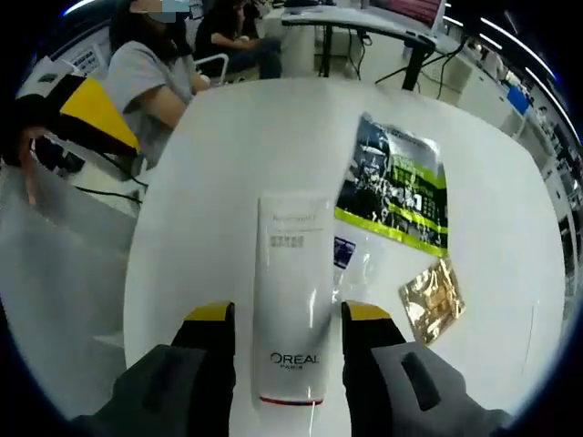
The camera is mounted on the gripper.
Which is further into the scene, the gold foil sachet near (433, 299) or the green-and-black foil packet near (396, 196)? the green-and-black foil packet
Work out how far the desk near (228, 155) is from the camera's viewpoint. around 19.5 centimeters
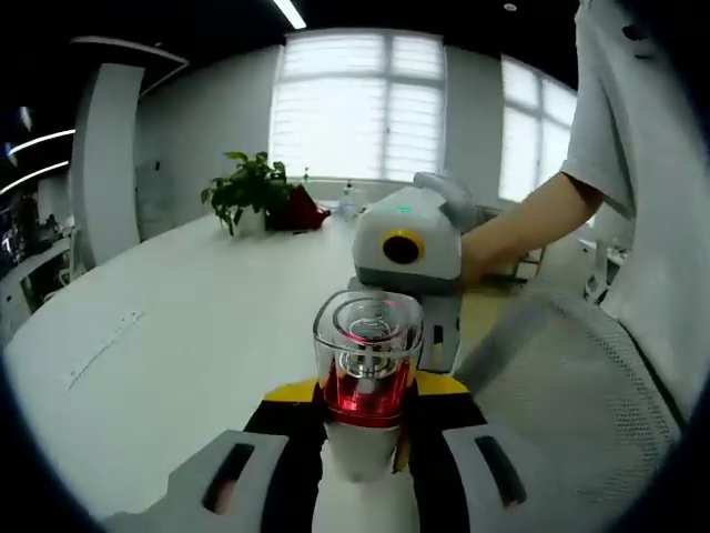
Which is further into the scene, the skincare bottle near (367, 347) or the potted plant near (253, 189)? the potted plant
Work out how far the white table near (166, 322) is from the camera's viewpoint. around 34.4 centimeters
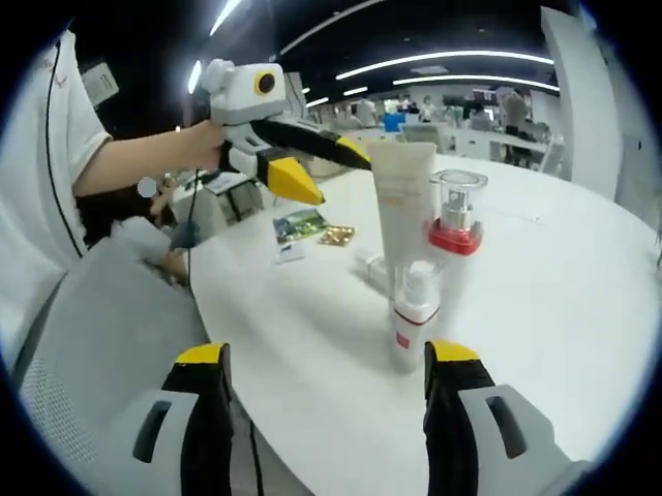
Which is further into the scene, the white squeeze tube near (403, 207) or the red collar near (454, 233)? the white squeeze tube
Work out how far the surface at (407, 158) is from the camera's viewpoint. around 14.3 centimeters
